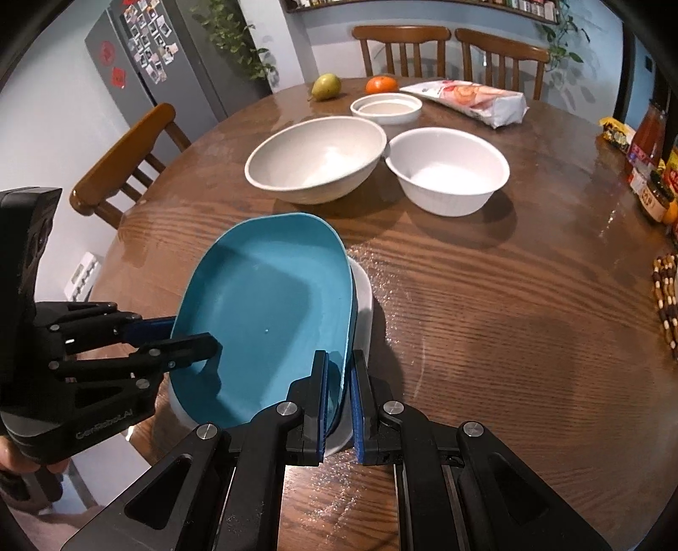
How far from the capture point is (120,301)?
263 mm

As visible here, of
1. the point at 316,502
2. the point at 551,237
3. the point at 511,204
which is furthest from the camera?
the point at 511,204

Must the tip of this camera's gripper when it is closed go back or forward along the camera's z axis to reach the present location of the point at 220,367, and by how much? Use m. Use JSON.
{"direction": "forward", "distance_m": 0.021}

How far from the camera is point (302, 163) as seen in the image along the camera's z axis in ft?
0.911

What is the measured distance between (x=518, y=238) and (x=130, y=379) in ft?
0.979

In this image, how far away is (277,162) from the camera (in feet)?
0.869

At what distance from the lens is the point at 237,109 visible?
106.8 cm

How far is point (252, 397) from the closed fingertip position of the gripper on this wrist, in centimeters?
5.7

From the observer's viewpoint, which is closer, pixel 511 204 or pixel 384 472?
pixel 384 472

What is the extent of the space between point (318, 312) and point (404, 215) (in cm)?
14.3

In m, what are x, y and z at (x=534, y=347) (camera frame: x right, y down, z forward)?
(0.144, 0.042, 0.148)

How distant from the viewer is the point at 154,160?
0.521m

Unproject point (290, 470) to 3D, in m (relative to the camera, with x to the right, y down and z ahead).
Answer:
(-0.031, 0.120, 0.143)

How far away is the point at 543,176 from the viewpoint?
23.0 centimetres

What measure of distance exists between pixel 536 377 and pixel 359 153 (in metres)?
0.267

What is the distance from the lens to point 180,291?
243 millimetres

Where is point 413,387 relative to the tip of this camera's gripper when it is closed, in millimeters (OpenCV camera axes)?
(49, 27, 28)

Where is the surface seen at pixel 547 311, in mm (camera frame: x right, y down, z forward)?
(167, 17, 158)

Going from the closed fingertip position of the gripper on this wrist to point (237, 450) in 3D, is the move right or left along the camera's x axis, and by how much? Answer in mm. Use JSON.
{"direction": "left", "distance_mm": 30}

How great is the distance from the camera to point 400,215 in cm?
23.3

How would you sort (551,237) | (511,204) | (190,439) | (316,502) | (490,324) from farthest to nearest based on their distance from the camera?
(511,204) → (551,237) → (490,324) → (316,502) → (190,439)

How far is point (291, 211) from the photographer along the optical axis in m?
0.266

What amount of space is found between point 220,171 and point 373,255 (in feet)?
1.006

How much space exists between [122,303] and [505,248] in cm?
43.9

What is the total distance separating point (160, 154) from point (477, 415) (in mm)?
1867

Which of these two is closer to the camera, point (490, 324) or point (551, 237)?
point (490, 324)

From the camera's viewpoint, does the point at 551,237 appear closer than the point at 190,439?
No
